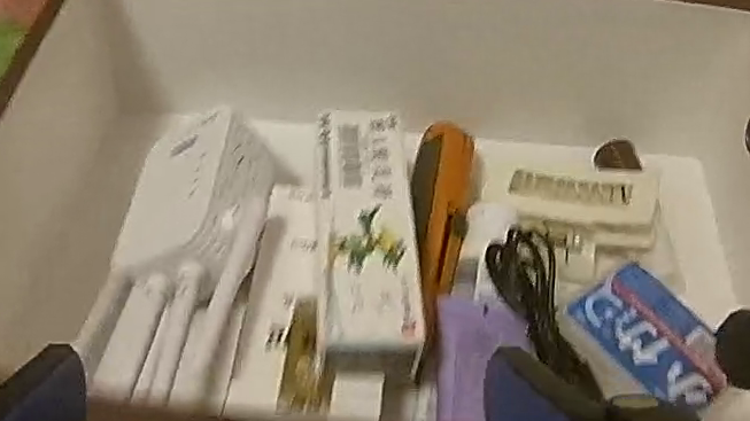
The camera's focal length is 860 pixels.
Q: Sweeping a sheet leftward across the whole view, which ends up covered last: the white router or the blue-and-white pack?
A: the white router
Q: Would tapping the white router from the left move it closer to the middle of the image?
A: yes
Q: If this image were projected onto a see-through screen, is the blue-and-white pack on the right or left for viewers behind the screen?
A: left
Q: Which of the blue-and-white pack or the white router has the larger y coordinate if y increases upward in the image?
A: the white router
